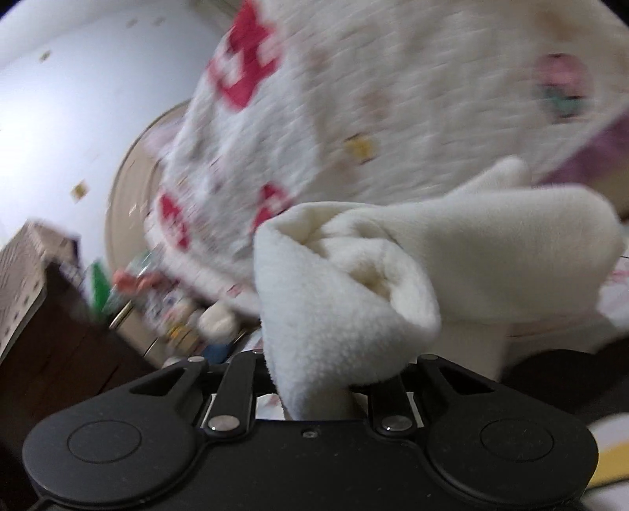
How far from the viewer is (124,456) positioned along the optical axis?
0.041m

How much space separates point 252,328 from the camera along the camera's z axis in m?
0.939

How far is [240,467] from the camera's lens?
4.5 cm

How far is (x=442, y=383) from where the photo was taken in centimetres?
7.2

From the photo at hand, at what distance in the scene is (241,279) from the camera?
2.662 ft

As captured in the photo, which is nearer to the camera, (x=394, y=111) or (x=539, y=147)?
(x=539, y=147)

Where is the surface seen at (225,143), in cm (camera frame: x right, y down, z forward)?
(-16.2, -25.3, 52.4)

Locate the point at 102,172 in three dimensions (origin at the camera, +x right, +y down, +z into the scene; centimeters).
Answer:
(-111.7, -54.2, 124.0)

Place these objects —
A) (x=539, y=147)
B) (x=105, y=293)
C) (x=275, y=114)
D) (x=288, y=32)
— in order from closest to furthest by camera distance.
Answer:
(x=539, y=147) → (x=288, y=32) → (x=275, y=114) → (x=105, y=293)

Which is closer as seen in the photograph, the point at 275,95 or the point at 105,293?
the point at 275,95

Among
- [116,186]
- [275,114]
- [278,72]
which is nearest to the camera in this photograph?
[278,72]

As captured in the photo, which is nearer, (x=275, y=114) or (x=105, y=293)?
(x=275, y=114)

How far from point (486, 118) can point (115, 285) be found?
1.099m

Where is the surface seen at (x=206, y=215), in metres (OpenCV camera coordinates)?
(-0.255, -0.143, 0.706)

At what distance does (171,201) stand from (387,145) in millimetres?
714

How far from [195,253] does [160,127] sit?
3.172 ft

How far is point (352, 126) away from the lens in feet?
1.182

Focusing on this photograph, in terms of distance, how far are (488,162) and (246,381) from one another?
1.178ft

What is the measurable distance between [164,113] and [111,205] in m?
0.691

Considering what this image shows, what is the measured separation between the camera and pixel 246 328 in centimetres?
96.7

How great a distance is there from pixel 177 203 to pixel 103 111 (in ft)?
4.169

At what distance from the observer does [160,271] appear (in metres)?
0.927

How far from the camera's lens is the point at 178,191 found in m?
0.758
